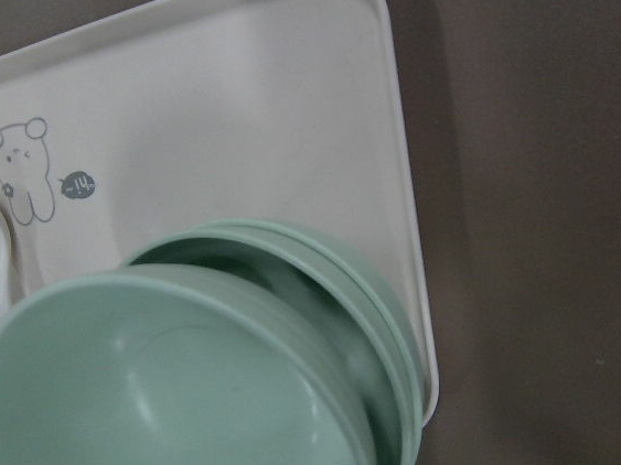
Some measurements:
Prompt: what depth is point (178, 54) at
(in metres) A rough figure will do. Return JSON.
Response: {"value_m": 0.26}

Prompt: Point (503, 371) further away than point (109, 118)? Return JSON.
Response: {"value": false}

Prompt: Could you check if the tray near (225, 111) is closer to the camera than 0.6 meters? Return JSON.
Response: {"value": true}

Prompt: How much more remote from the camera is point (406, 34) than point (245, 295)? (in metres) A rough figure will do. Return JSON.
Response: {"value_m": 0.03}

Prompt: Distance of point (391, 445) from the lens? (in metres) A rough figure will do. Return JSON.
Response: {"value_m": 0.21}

